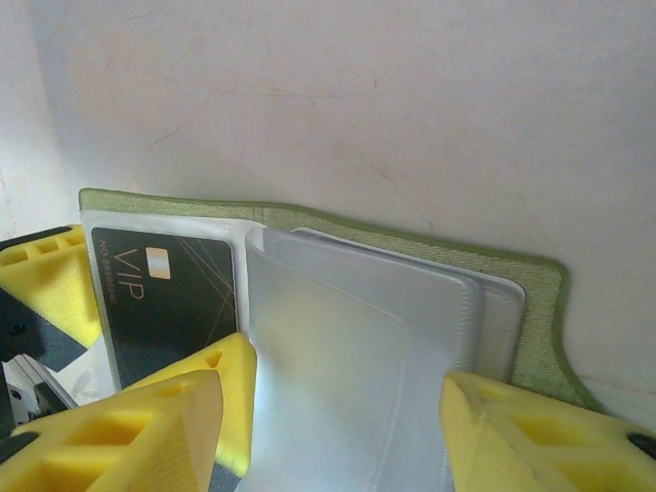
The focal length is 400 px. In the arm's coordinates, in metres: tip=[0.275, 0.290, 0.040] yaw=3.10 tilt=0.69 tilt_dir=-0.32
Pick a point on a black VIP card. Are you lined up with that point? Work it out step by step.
Black VIP card: at (167, 282)
Where the gripper would land if it went straight down: (388, 345)
Offset right in the picture ≈ -0.078 m
Offset up in the picture ≈ 0.006 m
Picture right, in the arm's axes = (cos(yaw), sin(yaw)) = (cos(3.10), sin(3.10)) = (-0.999, 0.042)
Picture up, in the arm's axes = (-sin(yaw), cos(yaw)) = (-0.042, -0.999)
Move = offset right * picture right + offset up * picture up = -0.078 * (-0.999, 0.042) + 0.006 * (-0.042, -0.999) = (0.078, -0.009) m
Target = tip + move = (0.275, 0.290) + (0.078, -0.009) = (0.353, 0.281) m
Distance to move = sqrt(0.078^2 + (-0.009)^2) = 0.079 m
Lined up (within 0.02 m)? 0.079 >= 0.02, so no
